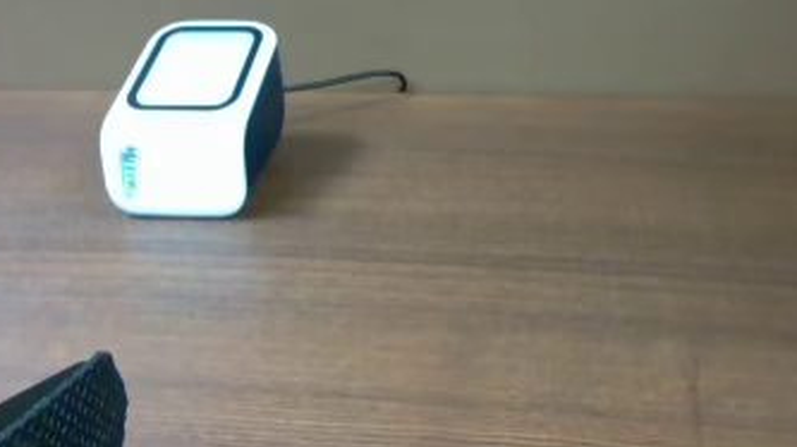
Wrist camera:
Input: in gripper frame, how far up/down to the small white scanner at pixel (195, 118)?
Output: Down by 12.3 cm.
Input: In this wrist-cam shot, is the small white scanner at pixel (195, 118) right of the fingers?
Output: No.
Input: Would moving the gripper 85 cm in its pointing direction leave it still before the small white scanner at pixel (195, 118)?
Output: No.
